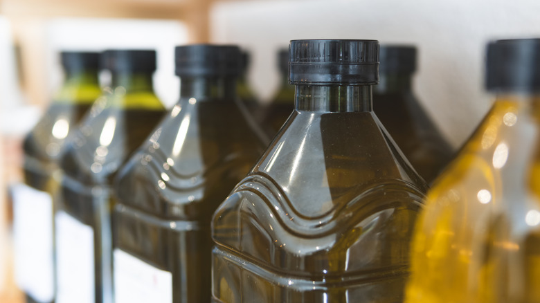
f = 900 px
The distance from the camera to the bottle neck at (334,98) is 390mm.
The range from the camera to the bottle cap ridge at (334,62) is 378mm.
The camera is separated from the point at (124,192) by 513mm.
